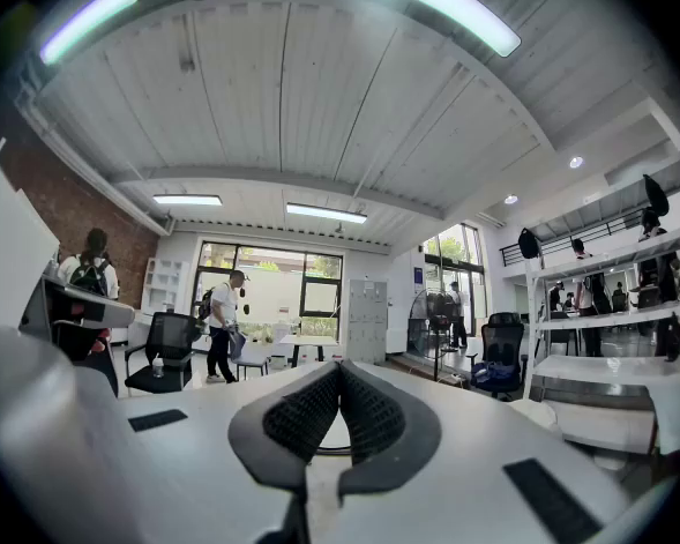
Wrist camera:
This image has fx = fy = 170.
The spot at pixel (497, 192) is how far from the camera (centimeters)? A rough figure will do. 219 cm.
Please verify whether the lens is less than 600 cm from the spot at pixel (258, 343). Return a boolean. True
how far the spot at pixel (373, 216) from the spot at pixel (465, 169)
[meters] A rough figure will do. 2.05 m.
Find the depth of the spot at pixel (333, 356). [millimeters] 4103 mm.
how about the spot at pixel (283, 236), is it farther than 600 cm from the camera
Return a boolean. False
